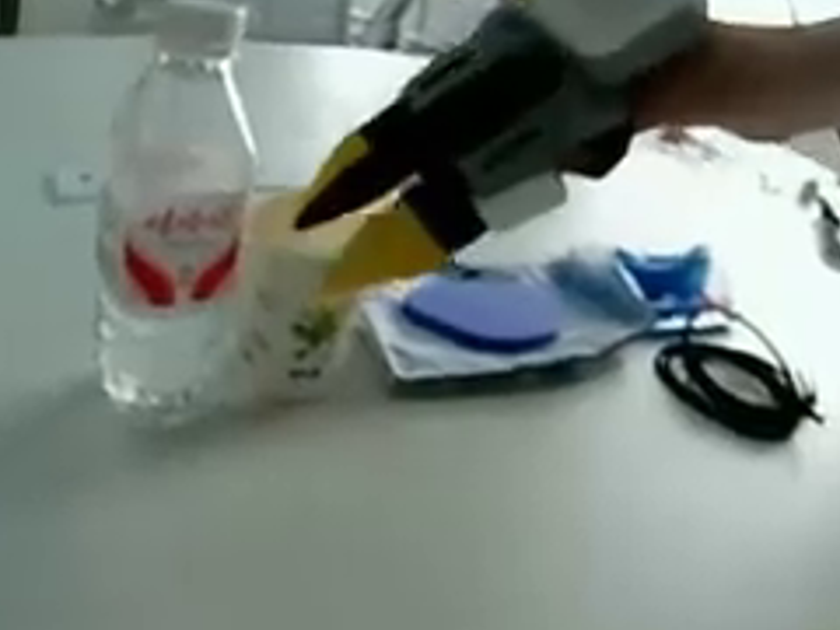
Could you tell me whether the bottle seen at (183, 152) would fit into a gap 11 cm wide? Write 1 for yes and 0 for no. 1
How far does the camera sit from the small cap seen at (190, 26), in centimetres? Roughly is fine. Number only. 23
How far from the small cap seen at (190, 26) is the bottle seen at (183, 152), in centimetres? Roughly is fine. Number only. 4
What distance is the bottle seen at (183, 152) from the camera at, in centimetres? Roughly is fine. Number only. 25
